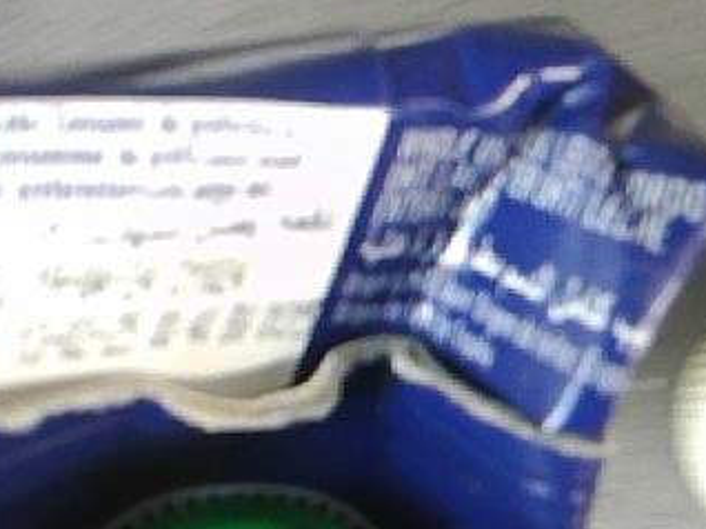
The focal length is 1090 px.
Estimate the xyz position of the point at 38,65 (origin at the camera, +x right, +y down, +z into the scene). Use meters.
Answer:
(-0.096, -0.061, 0.324)

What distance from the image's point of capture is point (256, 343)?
0.08m

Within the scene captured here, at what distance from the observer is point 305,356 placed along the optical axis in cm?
7.8

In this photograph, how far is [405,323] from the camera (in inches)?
3.21

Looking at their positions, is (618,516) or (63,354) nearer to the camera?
(63,354)

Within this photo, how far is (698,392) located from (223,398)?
1.013ft

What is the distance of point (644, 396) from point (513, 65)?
0.32m

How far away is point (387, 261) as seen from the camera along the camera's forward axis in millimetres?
77

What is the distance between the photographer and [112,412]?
0.07 meters

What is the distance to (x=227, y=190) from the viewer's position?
0.07 metres

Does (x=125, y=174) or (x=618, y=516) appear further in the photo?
(x=618, y=516)

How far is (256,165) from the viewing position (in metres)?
0.07

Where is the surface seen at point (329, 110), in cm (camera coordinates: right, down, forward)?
(-0.1, -1.0, 6.7)

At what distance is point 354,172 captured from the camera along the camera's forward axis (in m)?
0.07

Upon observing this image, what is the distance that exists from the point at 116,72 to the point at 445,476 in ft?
0.13

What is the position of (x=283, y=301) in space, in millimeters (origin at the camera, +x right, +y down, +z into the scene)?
(-5, 3, 74)

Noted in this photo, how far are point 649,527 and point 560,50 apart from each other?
33.0 cm

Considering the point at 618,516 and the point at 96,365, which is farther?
the point at 618,516

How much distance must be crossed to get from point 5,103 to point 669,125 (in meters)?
0.04

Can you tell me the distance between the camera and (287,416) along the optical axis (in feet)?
0.26
